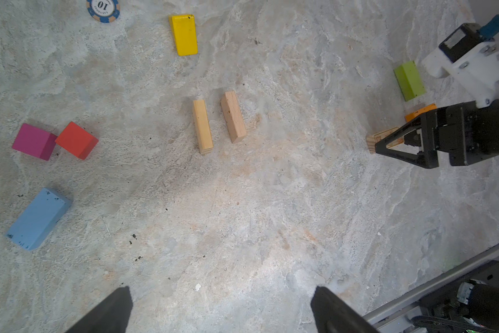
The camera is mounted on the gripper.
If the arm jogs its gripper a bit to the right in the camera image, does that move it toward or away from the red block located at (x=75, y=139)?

away from

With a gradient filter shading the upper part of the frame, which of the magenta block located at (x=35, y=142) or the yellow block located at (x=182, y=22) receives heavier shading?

the yellow block

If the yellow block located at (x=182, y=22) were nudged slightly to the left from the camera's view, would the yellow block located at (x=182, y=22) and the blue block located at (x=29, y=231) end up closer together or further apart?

closer together

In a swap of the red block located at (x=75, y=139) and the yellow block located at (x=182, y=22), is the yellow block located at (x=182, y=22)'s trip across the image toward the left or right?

left

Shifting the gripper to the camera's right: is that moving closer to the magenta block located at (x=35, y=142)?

no

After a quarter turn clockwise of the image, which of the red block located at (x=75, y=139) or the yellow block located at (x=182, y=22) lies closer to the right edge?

the yellow block

